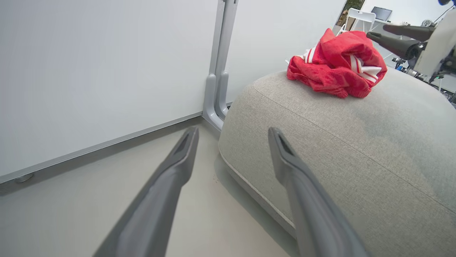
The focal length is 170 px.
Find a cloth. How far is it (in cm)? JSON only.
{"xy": [341, 67], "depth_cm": 33.1}
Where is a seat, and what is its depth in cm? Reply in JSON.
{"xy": [363, 16], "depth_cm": 247.7}
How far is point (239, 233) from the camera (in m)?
0.476
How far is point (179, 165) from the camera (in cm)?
8.3
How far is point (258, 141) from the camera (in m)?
0.393
